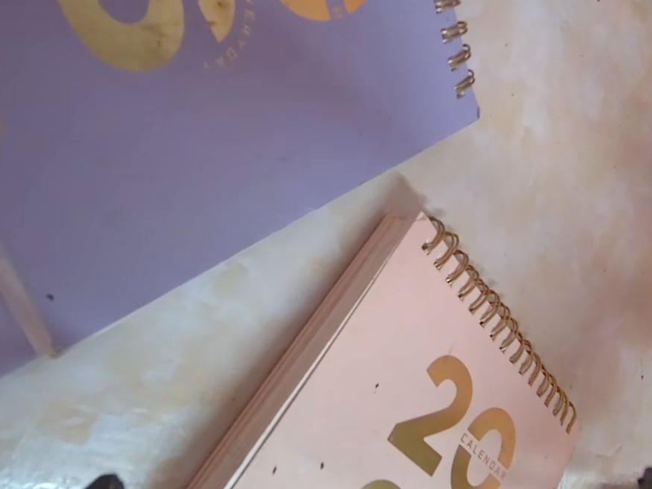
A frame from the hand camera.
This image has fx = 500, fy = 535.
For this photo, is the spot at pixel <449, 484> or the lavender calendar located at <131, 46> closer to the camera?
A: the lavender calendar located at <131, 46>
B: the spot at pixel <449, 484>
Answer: A
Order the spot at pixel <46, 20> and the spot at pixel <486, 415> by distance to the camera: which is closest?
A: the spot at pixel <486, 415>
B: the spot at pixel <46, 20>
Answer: B
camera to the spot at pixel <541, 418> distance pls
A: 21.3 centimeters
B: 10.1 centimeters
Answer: A
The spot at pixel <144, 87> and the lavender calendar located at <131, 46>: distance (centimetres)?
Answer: 0.8 centimeters
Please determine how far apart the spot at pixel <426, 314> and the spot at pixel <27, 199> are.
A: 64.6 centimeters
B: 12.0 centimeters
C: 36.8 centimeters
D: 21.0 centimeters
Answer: B
